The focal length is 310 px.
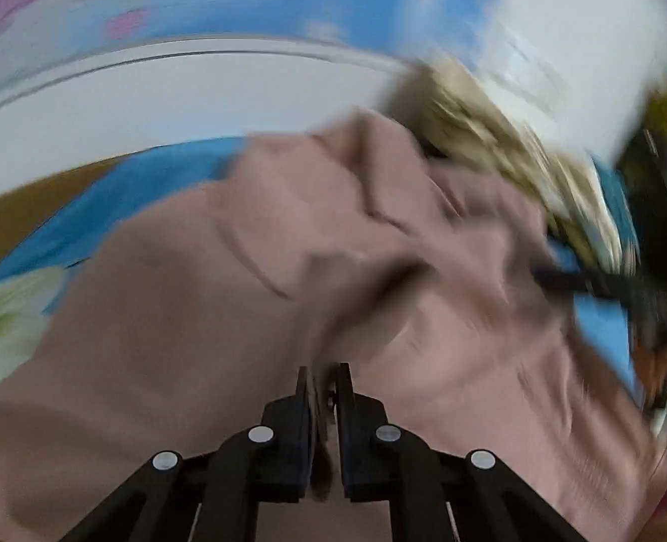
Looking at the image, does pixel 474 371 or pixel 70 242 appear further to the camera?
pixel 70 242

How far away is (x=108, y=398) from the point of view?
0.11 metres

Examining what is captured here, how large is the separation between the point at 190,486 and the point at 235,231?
172 millimetres

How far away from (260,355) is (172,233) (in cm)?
9.9

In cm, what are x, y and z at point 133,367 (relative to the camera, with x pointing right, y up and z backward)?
(-9.8, -4.5, -12.3)

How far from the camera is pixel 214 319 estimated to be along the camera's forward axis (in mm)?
154

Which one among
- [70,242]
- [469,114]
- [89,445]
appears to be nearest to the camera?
[89,445]

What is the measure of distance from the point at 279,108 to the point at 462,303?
0.833ft

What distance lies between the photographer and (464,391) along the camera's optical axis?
0.16 meters

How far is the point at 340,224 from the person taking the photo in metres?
0.24

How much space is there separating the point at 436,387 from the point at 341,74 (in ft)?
1.00

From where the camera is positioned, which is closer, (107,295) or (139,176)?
(107,295)

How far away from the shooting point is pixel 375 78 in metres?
0.30

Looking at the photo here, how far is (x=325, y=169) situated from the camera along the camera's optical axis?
282mm

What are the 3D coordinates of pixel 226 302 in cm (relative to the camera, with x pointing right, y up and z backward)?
(-5.9, -1.7, -16.4)

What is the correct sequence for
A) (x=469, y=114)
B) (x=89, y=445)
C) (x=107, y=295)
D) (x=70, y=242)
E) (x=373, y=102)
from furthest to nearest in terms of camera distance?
1. (x=373, y=102)
2. (x=469, y=114)
3. (x=70, y=242)
4. (x=107, y=295)
5. (x=89, y=445)

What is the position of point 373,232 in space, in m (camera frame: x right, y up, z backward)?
(0.031, 0.031, -0.240)

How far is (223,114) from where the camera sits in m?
0.26

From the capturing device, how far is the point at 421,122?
14.39 inches

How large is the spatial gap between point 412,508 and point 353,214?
0.745ft

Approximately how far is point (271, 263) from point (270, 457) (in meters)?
0.14

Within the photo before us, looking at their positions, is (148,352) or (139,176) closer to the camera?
(148,352)

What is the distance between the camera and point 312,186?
0.845ft
